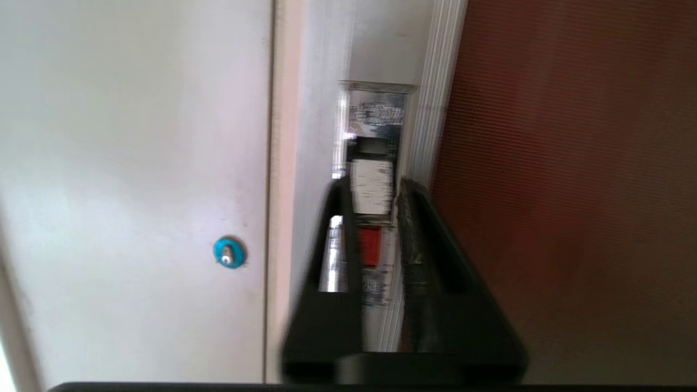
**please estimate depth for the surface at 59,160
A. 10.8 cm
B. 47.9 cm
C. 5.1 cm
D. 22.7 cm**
B.

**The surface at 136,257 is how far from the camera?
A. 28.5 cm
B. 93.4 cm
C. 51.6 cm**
C.

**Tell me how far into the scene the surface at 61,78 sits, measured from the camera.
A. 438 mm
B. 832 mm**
A.

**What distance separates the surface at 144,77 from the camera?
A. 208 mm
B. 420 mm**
B.

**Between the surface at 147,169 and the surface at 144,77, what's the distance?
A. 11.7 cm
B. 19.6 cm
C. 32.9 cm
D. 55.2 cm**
A.

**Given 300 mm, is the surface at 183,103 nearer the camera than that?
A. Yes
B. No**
B.

